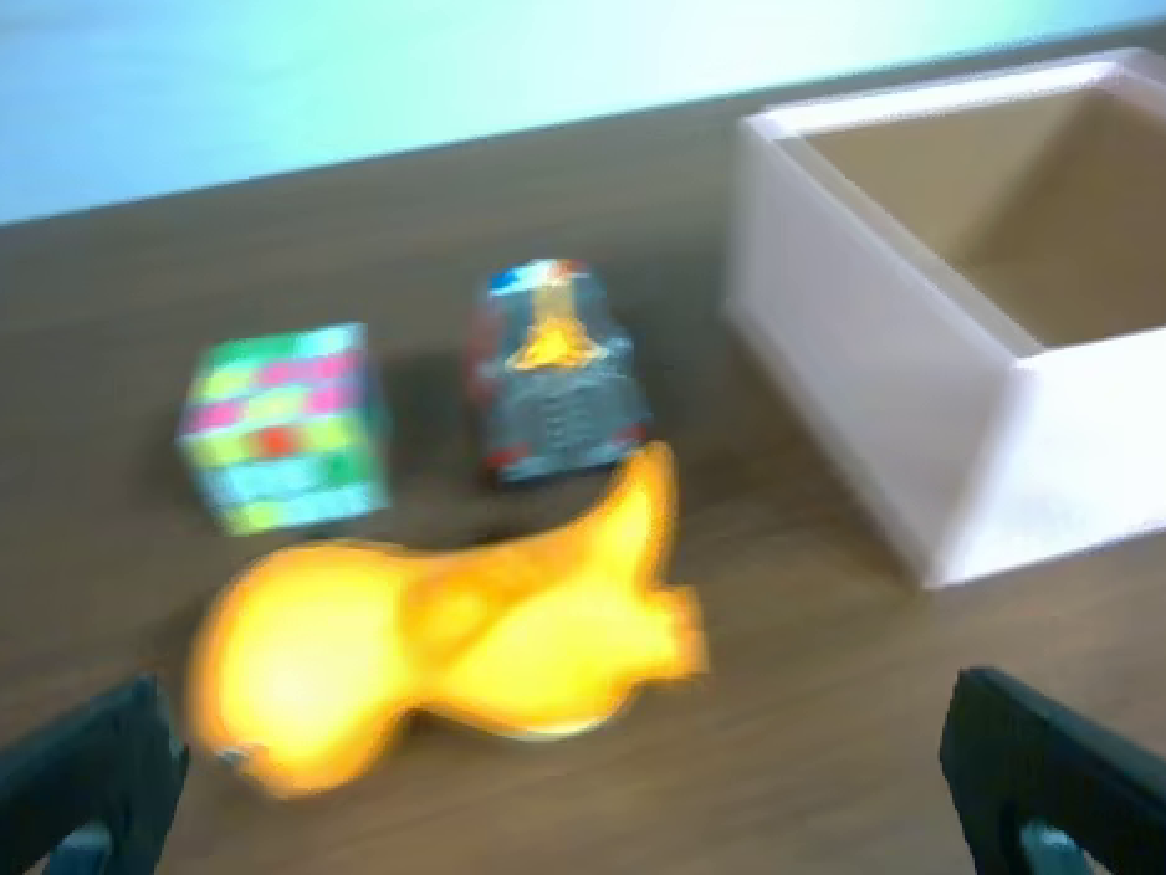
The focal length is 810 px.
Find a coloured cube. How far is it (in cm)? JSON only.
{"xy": [287, 426], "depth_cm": 29.0}
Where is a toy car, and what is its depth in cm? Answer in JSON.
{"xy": [553, 389], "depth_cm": 27.8}
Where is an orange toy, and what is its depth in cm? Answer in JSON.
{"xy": [508, 637], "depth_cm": 21.5}
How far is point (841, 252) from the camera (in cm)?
30.2
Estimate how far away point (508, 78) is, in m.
0.580
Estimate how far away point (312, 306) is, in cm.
44.4
